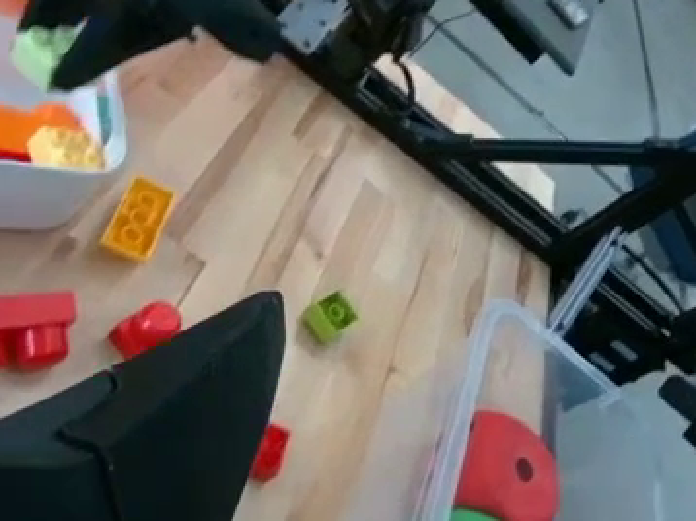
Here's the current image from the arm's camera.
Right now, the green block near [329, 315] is 16.3 in from the gripper tips.
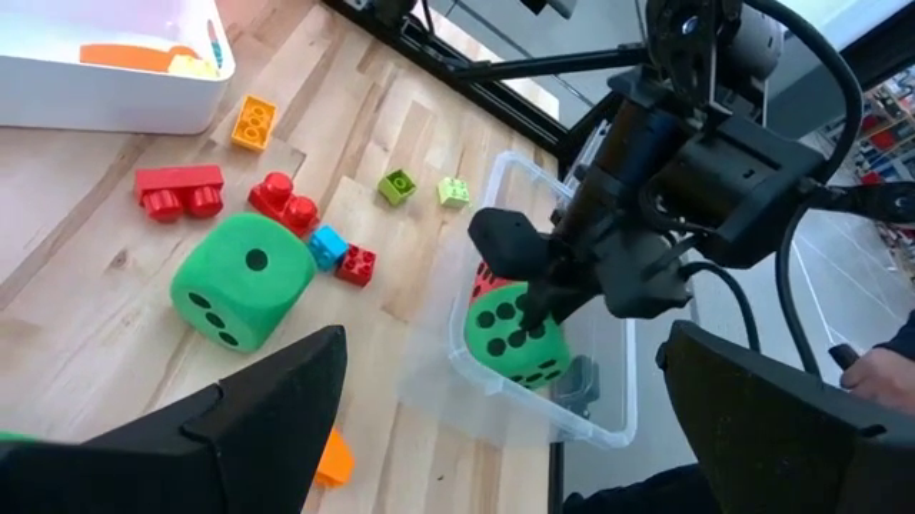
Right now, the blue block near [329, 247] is 13.9 in from the gripper tips.
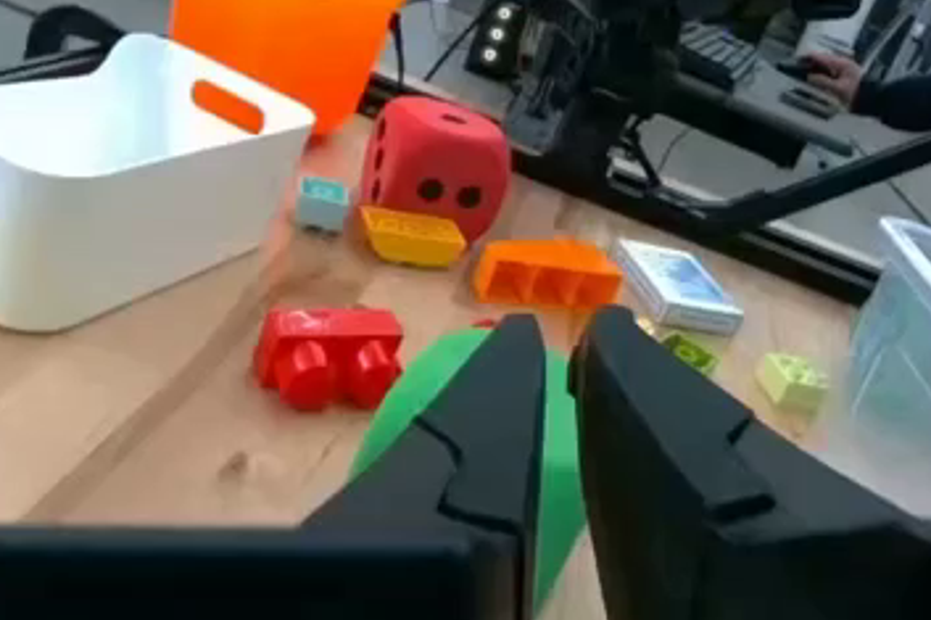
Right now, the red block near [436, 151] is 17.4 in from the gripper tips.
